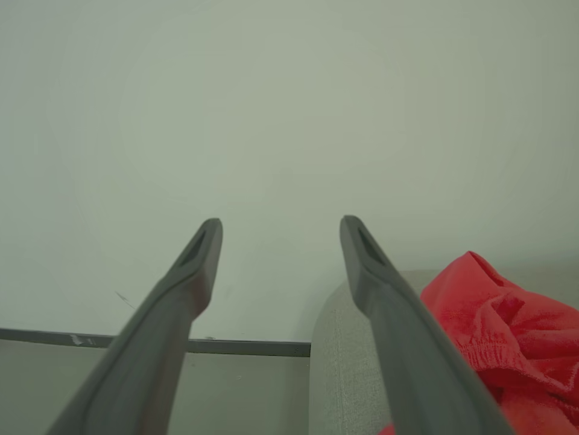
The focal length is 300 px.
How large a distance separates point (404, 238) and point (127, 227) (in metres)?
0.523

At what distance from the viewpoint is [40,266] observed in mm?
658

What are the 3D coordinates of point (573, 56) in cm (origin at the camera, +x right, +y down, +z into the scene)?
(35.3, -20.0, 37.9)

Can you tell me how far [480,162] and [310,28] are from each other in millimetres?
308

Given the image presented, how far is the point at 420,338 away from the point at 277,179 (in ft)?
1.454

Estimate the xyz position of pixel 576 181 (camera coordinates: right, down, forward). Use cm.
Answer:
(41.7, -5.2, 45.4)

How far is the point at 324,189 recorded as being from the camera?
49.8cm

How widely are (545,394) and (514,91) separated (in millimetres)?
386

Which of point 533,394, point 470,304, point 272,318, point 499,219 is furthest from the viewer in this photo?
point 272,318

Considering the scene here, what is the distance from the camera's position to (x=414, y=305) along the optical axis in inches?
2.94

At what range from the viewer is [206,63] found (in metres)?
0.419

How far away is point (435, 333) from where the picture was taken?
68 millimetres

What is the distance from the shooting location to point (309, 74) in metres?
0.416

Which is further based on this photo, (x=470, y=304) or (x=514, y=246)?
(x=514, y=246)

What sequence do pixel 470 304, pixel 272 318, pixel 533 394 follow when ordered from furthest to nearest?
pixel 272 318 → pixel 470 304 → pixel 533 394

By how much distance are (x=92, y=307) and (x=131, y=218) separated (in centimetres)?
31.9

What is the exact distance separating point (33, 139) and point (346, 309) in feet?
2.000

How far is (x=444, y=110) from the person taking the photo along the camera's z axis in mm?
425

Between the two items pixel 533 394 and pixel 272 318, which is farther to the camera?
pixel 272 318

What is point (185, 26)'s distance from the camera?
0.397 m

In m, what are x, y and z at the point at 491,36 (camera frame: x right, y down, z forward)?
(0.248, -0.223, 0.377)

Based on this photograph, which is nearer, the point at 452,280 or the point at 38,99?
the point at 452,280

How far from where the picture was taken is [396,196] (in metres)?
0.492
